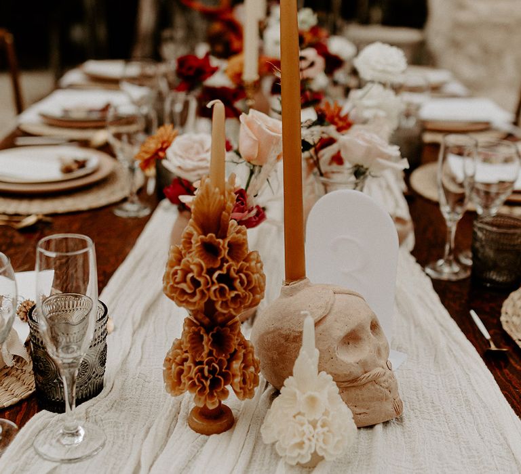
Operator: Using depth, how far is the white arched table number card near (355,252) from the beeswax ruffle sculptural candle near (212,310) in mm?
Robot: 196
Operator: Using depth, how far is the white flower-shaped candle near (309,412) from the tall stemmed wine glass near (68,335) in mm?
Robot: 200
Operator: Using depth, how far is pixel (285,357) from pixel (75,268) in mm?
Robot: 186
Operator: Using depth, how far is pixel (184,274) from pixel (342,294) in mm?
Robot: 150
